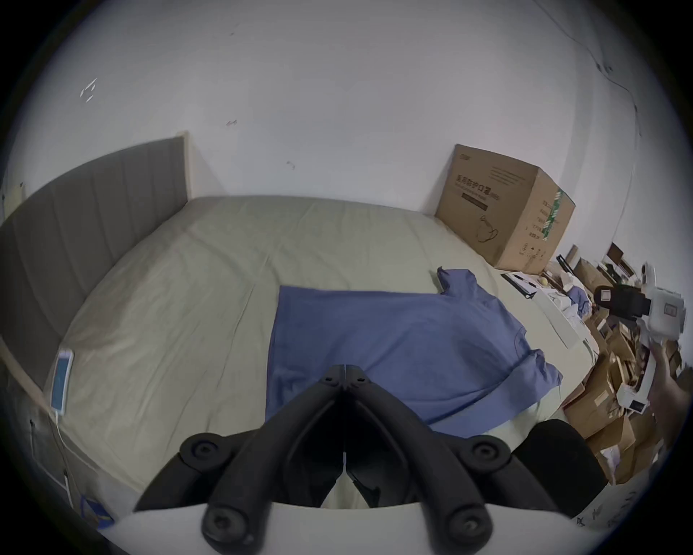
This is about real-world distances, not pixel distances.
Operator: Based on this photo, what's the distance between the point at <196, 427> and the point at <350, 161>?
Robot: 45.9 inches
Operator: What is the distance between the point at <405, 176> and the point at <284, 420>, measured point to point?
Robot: 49.0 inches
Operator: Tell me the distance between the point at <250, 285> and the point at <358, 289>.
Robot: 9.8 inches
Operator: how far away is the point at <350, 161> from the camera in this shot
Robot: 38.3 inches
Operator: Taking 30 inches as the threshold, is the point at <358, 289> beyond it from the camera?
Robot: no
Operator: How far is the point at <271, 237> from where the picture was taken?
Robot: 24.1 inches
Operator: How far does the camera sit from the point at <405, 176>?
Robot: 41.9 inches
